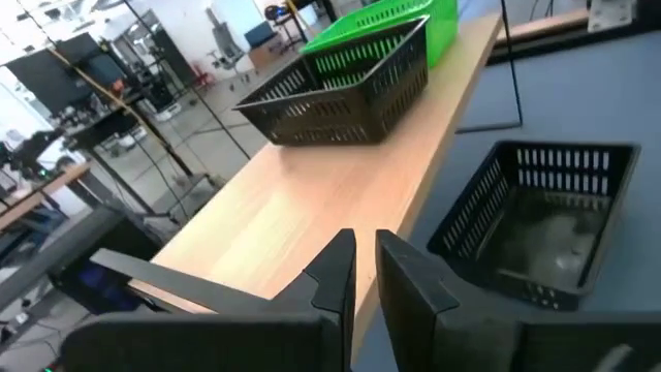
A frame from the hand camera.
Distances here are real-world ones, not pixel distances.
The straight-line distance between pixel (109, 67) and pixel (81, 219) is 1.08m.
Between pixel (109, 67) and pixel (450, 326), the one more in the foreground is pixel (450, 326).
Of pixel (322, 300) and pixel (81, 219), nearest the camera position is pixel (322, 300).
The depth gap between pixel (607, 98) and the farther pixel (64, 255) is 1.46m.
The actual distance between pixel (607, 98) and pixel (450, 326) is close to 0.50m.
The camera depth at pixel (270, 52) is 5.37m.
The vector from pixel (270, 52) to pixel (322, 300) has a length of 5.85m.
